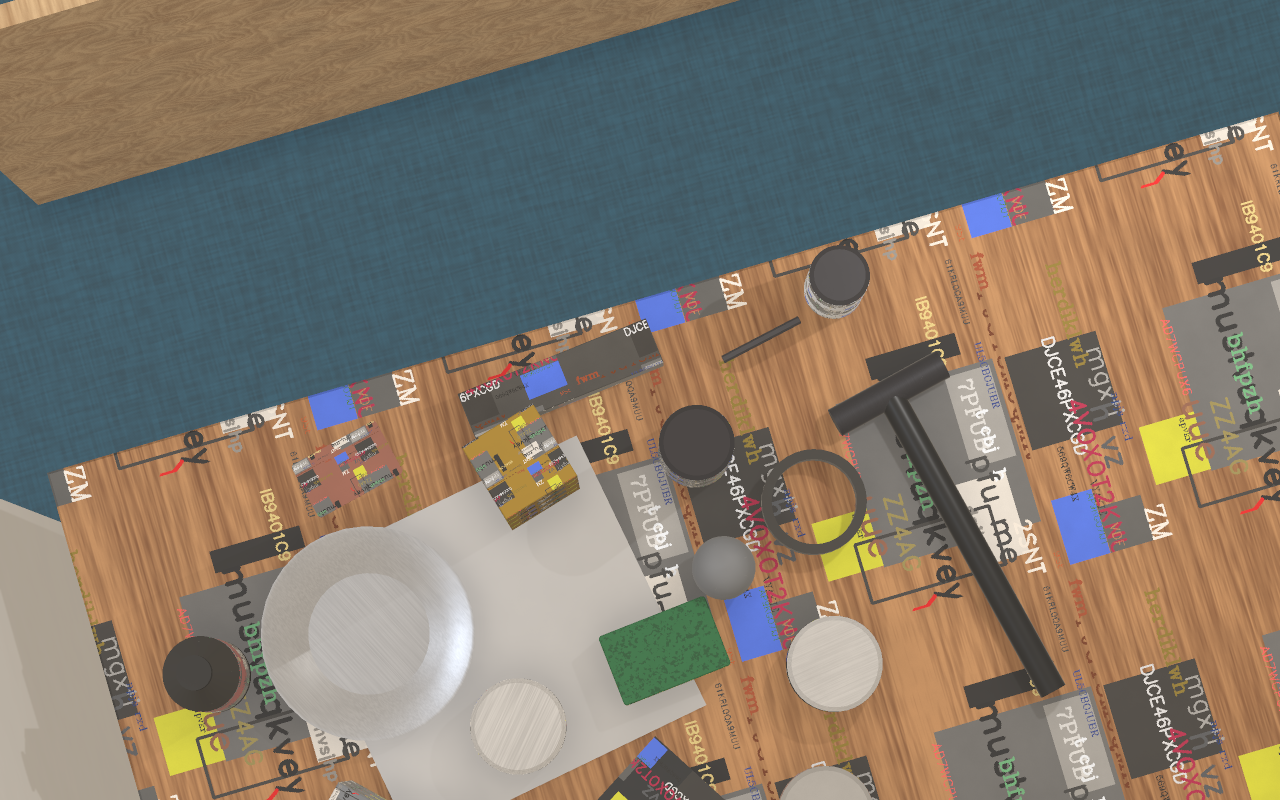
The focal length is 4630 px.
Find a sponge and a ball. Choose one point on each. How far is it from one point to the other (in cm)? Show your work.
Sponge: at (664, 650), depth ~ 410.4 cm
Ball: at (723, 568), depth ~ 408.2 cm
Gap across the image ~ 9.0 cm
Depth gap = 410.4 - 408.2 = 2.2 cm
Straight-line distance = sqrt(gap across the image**2 + depth gap**2) = sqrt(9.0**2 + 2.2**2) = 9.3 cm
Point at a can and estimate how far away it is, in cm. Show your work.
Location: (836, 281)
Edges: (809, 271), (864, 293)
Apparent size = sqrt((864 - 809)**2 + (293 - 271)**2) = 59 px
Physical size ~ 5.1 cm
Distance = focal length * physical size / apparent size = 4630 * 5.1 / 59 = 400.2 cm
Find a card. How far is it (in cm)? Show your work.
Location: (347, 469)
Edges: (305, 492), (388, 446)
Apparent size = sqrt((388 - 305)**2 + (492 - 446)**2) = 95 px
Physical size ~ 8.5 cm
Distance = focal length * physical size / apparent size = 4630 * 8.5 / 95 = 414.3 cm
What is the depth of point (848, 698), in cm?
409.6
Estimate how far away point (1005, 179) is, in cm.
492.6
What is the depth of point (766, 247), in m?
4.92
